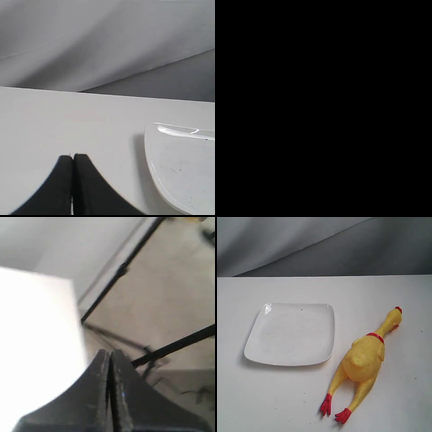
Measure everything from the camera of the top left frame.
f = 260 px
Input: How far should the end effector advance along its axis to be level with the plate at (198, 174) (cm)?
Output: 24.1 centimeters in the pointing direction.
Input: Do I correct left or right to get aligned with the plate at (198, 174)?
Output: That's right.
